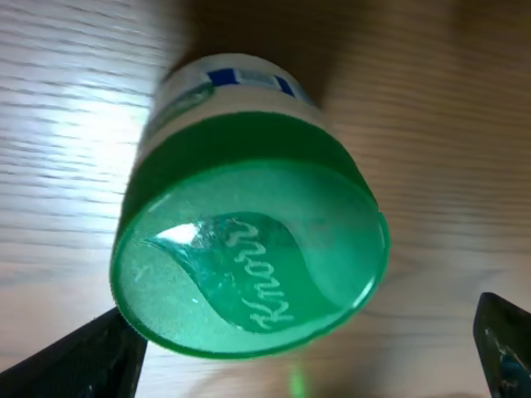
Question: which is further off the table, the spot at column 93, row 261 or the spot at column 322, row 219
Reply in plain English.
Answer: It's the spot at column 322, row 219.

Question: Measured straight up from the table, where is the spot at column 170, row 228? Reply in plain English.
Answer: Its height is 3.5 in.

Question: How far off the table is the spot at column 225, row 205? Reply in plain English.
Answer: It's 3.4 in up.

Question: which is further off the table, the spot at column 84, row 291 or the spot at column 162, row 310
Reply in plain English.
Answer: It's the spot at column 162, row 310.

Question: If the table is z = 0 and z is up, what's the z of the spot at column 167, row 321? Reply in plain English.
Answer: Its height is 3.6 in.

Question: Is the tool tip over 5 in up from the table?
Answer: no

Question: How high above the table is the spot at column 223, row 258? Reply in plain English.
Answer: It's 3.5 in up.

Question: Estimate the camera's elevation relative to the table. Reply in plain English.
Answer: The camera is at 5.6 in.

